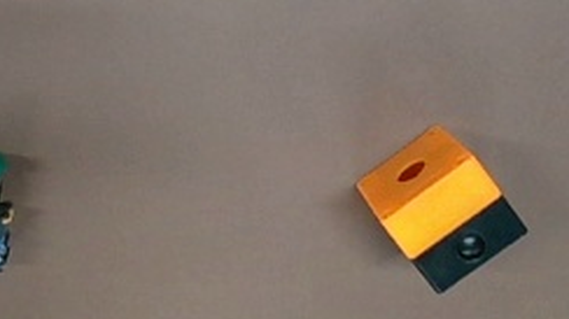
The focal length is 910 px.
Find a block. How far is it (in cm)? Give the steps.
Location: (434, 199)
Opposite edges: (401, 151), (481, 263)
Size in pixels = sqrt((481 - 401)^2 + (263 - 151)^2) = 138 px
True size ≈ 8.9 cm
Depth = focal length * true size / size in pixels = 910 * 8.9 / 138 = 58.7 cm
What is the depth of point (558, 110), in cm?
63.3
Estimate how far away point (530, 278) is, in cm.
66.0
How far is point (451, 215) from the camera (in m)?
0.568
